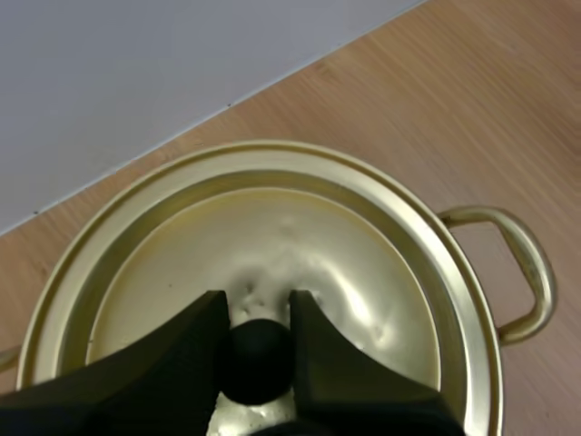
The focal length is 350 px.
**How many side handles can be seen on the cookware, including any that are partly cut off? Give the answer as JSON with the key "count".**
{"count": 2}

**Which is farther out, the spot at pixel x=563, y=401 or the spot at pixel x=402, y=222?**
spot at pixel x=563, y=401

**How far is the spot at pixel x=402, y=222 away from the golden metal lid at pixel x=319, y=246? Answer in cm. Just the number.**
3.4

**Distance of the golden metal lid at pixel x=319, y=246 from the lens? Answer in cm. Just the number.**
14.2

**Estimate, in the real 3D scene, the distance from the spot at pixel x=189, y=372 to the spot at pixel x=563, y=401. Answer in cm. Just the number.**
22.0

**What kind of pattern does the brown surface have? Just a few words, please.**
Wood grain

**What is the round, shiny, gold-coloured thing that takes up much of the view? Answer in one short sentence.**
It is a metal cooking pot with its lid on.

